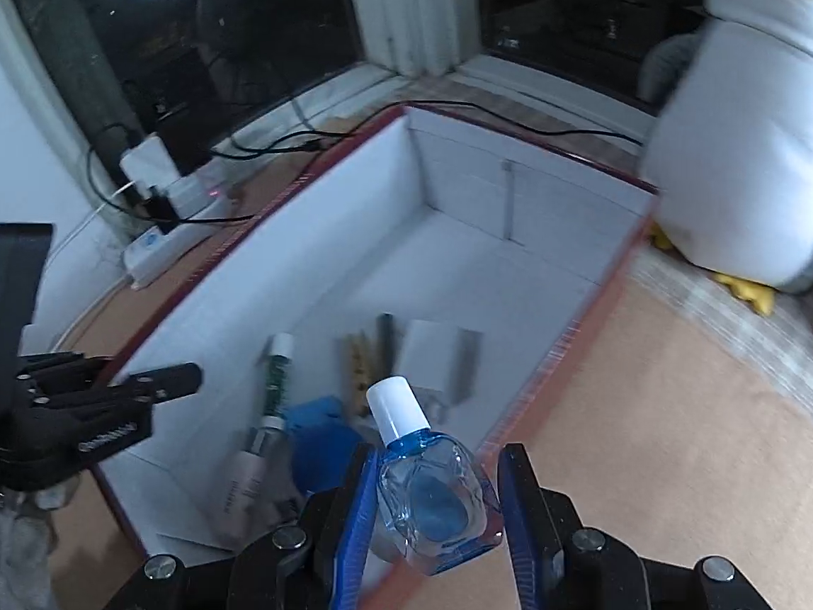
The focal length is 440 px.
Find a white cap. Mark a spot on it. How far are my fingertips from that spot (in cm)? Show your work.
Where the fingertips would meet: at (440, 463), depth: about 12.9 cm
White cap: at (398, 415), depth: about 12.2 cm
Forward = object depth - fingertip depth = 12.2 - 12.9 = -0.7 cm
Right of the fingertips: about -1.2 cm
Down from the fingertips: about -1.6 cm
Distance = sqrt(forward^2 + right^2 + down^2) = sqrt((-0.7)^2 + (-1.2)^2 + (-1.6)^2) = 2.1 cm
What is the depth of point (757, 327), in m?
0.273
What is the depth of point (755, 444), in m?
0.229
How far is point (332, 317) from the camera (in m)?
0.314
